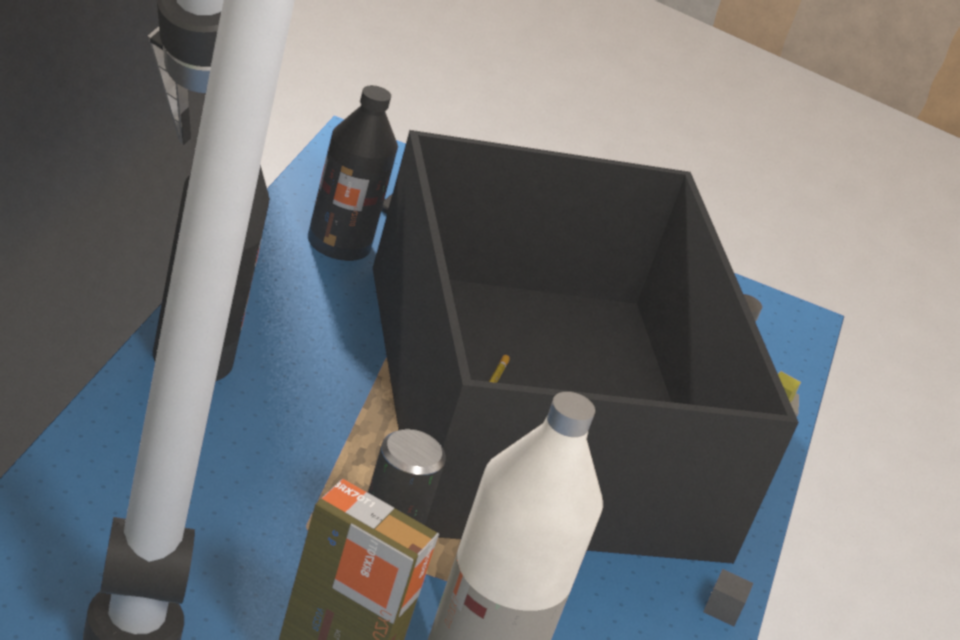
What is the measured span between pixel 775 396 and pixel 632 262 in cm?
36.9

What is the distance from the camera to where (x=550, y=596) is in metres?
1.290

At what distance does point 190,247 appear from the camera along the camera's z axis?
1.172 m

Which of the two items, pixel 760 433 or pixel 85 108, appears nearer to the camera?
pixel 760 433

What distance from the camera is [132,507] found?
4.221 feet

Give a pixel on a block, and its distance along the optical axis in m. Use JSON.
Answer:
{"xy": [728, 597], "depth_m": 1.554}

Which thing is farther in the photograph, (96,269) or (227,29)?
(96,269)

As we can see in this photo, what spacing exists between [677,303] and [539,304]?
0.153 m

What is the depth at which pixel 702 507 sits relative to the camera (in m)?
1.585

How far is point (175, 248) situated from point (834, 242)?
89.76 inches

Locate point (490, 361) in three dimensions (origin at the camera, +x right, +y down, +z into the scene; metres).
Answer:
(0.010, 0.041, 1.786)

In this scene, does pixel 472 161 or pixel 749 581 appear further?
pixel 472 161

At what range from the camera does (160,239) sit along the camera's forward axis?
2064mm

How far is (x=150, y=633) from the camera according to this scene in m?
1.344

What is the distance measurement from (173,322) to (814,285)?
2435mm

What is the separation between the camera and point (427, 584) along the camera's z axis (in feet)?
4.962

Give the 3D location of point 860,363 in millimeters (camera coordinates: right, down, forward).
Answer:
(699, 80, 3297)

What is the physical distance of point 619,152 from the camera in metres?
3.715
